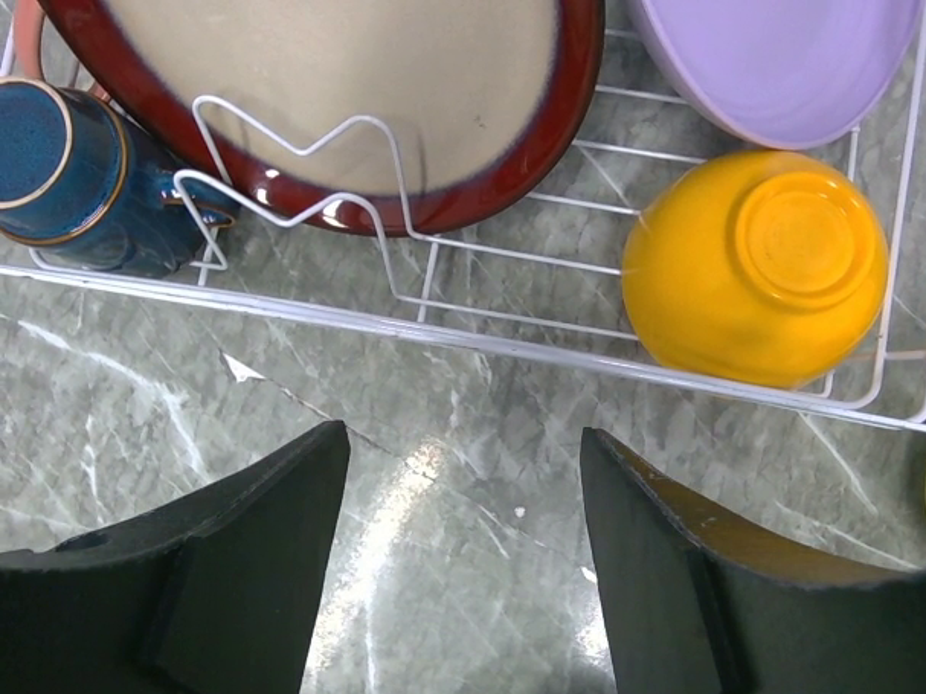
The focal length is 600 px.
Question: If I add a logo on one half, which half makes it overlap the navy cup located at <89, 197>, left or right?
Answer: left

Question: Which vertical edge of the picture, right or left, is nearest to the navy cup located at <89, 197>?
Answer: left

